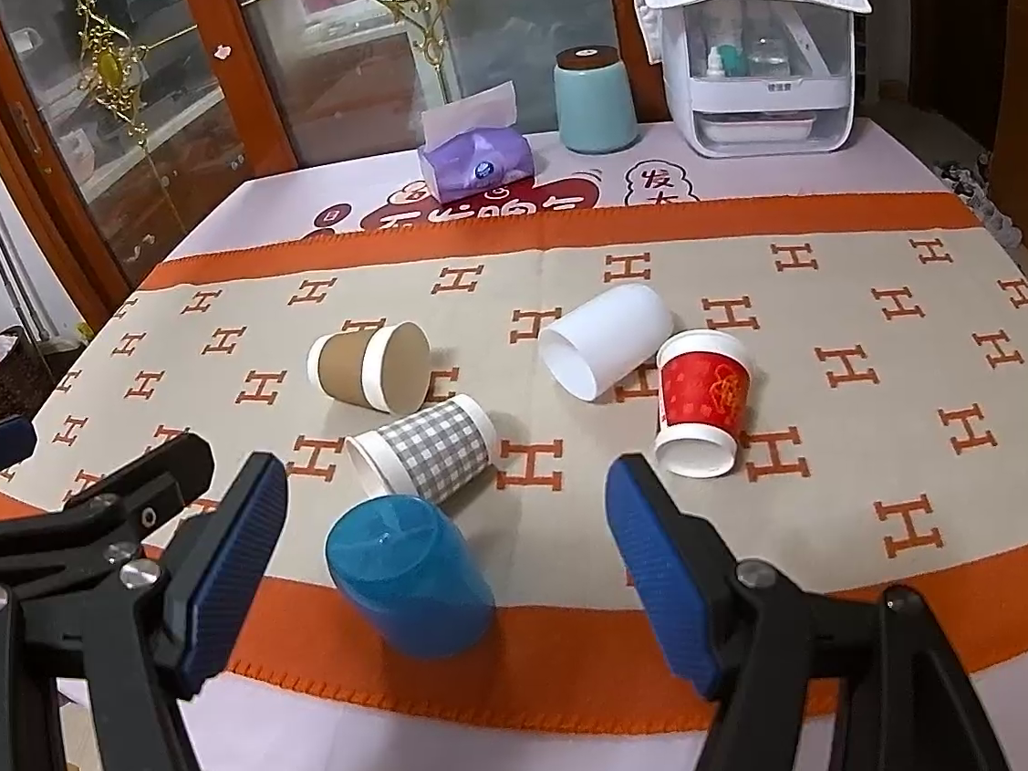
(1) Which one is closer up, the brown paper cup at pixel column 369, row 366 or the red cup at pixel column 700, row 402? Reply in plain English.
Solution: The nearer one is the red cup.
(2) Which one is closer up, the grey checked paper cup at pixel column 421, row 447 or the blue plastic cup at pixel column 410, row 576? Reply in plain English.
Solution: The nearer one is the blue plastic cup.
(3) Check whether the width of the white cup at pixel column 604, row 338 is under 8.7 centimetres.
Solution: Yes.
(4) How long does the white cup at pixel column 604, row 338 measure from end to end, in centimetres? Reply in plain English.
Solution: Maybe 10.3 centimetres.
